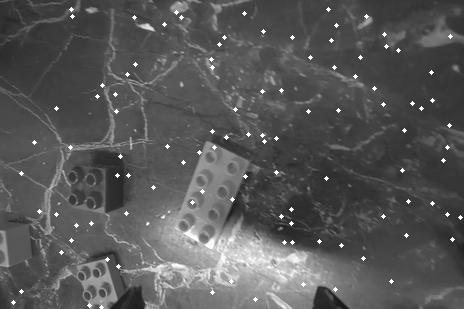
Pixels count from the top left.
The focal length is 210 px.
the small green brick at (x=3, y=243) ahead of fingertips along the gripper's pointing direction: 8 cm.
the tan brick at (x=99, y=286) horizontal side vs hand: Left.
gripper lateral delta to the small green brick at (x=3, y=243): 20 cm left.
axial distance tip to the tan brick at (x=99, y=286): 6 cm.
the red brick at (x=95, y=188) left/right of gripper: Left.
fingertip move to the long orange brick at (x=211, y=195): 1 cm left, 1 cm up and 6 cm forward.
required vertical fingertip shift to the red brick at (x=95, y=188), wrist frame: 1 cm up.
